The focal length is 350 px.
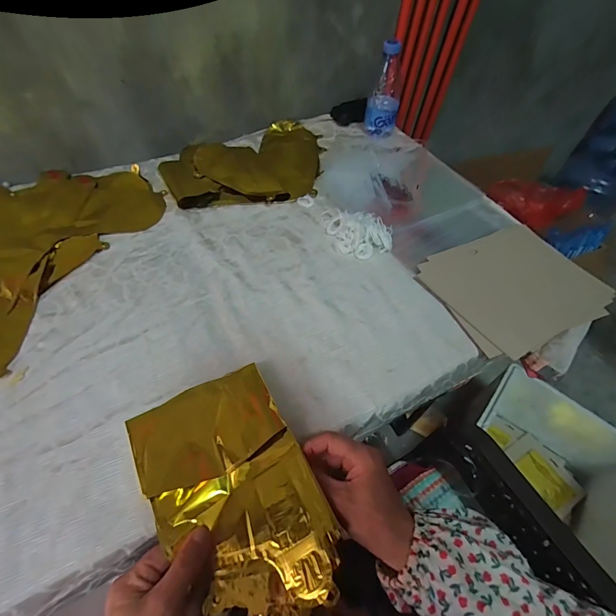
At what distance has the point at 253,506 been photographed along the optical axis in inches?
11.88

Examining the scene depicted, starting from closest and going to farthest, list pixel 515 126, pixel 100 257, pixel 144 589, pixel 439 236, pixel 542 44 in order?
pixel 144 589 → pixel 100 257 → pixel 439 236 → pixel 542 44 → pixel 515 126

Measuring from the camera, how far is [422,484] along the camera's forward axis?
0.574 m

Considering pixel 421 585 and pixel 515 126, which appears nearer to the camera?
pixel 421 585

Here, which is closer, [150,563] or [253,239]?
[150,563]

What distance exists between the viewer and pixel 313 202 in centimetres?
60.1

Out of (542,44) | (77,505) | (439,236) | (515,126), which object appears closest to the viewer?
(77,505)

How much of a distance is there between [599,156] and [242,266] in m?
1.438

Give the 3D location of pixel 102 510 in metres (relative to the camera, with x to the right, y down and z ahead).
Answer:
(-0.178, 0.175, 0.301)

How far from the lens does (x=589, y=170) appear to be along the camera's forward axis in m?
1.238

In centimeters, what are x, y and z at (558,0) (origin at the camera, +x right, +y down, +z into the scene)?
(68.2, -83.6, 94.6)

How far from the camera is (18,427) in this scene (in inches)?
13.73

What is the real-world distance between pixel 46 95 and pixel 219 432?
0.562m

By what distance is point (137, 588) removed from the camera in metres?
0.259

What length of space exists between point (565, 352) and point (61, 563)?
68.7 centimetres

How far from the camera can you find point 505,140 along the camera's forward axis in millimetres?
1231

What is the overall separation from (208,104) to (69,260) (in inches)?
14.80

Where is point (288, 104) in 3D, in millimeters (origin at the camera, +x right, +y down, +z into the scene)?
(-39, -414, 708)

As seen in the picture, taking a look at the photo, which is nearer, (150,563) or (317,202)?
(150,563)

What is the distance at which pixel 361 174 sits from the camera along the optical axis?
644 mm

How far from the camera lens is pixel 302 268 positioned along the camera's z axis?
510 millimetres

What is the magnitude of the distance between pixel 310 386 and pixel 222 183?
0.409 metres

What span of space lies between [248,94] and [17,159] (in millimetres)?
403
